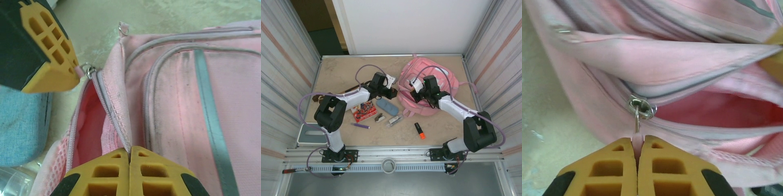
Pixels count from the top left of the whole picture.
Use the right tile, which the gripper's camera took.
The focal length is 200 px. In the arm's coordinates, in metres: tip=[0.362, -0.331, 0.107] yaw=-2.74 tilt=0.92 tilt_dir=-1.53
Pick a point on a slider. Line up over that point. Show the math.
Slider: at (642, 106)
Spot straight below the gripper: (593, 151)
Error right in the picture ≈ -0.002 m
Error up in the picture ≈ 0.018 m
Picture right, in the arm's axes = (cos(yaw), sin(yaw)) = (cos(-2.74), sin(-2.74)) = (-0.920, -0.391)
Picture up, in the arm's axes = (-sin(yaw), cos(yaw)) = (0.391, -0.920)
Move = error right × picture right + error up × picture up = -0.002 × (-0.920, -0.391) + 0.018 × (0.391, -0.920) = (0.009, -0.016) m
Goal = tip + move = (0.362, -0.331) + (0.009, -0.016) = (0.371, -0.347) m
Length of the move = √(0.009² + (-0.016)²) = 0.018 m
Lined up to begin with (within 0.02 m)? 0.018 < 0.02, so yes
